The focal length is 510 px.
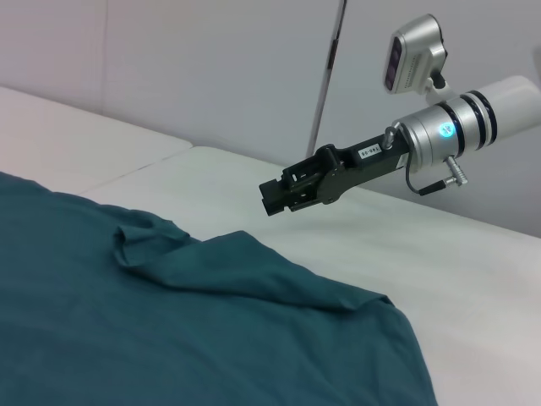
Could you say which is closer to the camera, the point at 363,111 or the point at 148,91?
the point at 363,111

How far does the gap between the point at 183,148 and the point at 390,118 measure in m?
0.325

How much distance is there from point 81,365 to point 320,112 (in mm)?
540

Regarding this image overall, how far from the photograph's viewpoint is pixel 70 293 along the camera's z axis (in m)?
0.407

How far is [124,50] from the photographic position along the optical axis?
2.832ft

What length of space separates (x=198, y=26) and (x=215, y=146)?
0.622ft

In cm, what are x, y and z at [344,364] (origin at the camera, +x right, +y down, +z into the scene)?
(5.9, 11.8, 38.5)

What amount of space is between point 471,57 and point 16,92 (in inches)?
30.25

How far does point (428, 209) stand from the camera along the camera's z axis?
760mm

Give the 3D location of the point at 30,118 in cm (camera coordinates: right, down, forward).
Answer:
(-37.2, -13.9, 82.4)

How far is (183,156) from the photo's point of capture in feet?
2.589

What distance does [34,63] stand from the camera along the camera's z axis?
93.7 cm

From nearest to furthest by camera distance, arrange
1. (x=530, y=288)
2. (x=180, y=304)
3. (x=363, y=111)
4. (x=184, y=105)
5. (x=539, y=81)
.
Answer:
(x=180, y=304) → (x=530, y=288) → (x=539, y=81) → (x=363, y=111) → (x=184, y=105)

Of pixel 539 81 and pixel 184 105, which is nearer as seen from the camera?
pixel 539 81

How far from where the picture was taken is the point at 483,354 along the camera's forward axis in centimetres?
43.4

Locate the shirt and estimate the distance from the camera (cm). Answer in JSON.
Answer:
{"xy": [128, 321], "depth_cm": 38.7}

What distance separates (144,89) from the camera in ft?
2.873

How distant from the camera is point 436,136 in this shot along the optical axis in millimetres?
467
